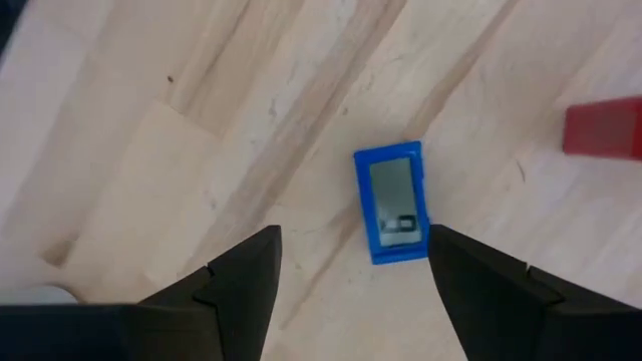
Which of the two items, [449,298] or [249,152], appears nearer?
[449,298]

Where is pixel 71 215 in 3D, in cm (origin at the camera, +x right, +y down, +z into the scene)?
(-15.2, 2.0, 19.4)

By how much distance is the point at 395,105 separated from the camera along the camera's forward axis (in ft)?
0.56

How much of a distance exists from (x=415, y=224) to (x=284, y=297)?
0.09 meters

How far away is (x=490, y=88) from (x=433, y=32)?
0.134 feet

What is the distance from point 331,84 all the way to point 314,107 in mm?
15

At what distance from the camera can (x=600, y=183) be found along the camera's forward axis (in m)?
0.17

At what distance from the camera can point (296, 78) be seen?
17.2 cm

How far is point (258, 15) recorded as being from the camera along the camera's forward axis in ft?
0.55

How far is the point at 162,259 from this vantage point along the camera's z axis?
19.4 cm

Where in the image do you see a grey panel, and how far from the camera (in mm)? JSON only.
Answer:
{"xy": [394, 217], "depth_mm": 173}

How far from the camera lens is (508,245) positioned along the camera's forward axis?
177 mm

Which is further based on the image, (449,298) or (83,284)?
(83,284)

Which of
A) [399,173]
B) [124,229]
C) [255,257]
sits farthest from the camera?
[124,229]

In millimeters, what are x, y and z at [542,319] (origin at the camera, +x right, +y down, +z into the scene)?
(39, 24, 57)

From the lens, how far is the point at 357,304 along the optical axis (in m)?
0.19

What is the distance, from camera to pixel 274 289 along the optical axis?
0.307 feet

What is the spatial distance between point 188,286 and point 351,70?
13.9cm
